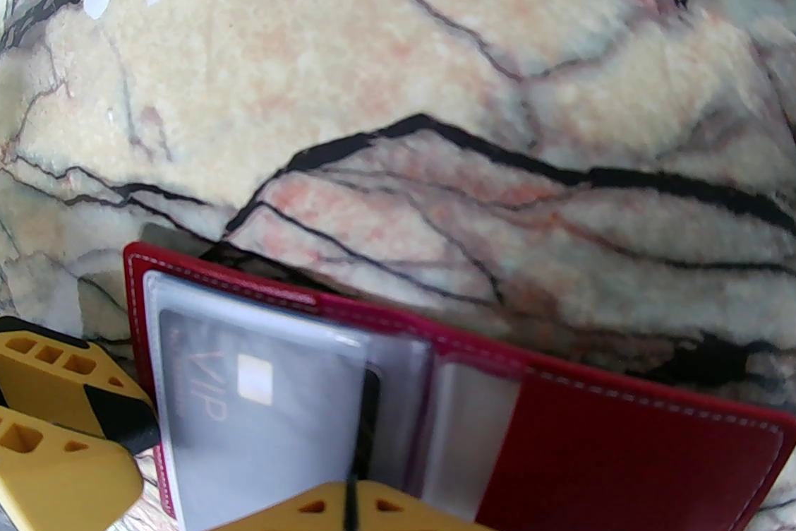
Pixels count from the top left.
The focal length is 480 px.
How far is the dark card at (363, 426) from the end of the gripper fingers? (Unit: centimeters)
0.8 cm
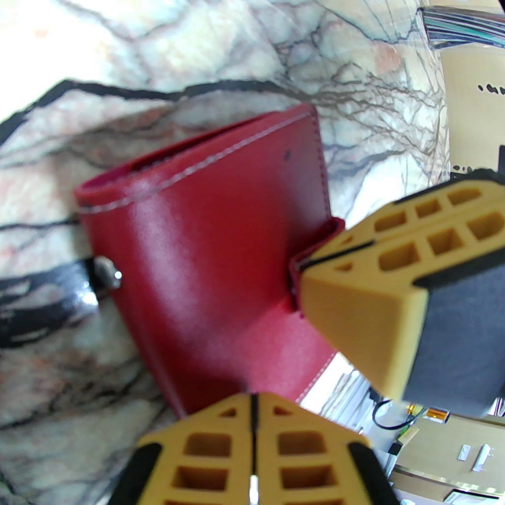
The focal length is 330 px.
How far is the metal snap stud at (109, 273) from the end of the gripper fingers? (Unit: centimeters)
5.8 cm
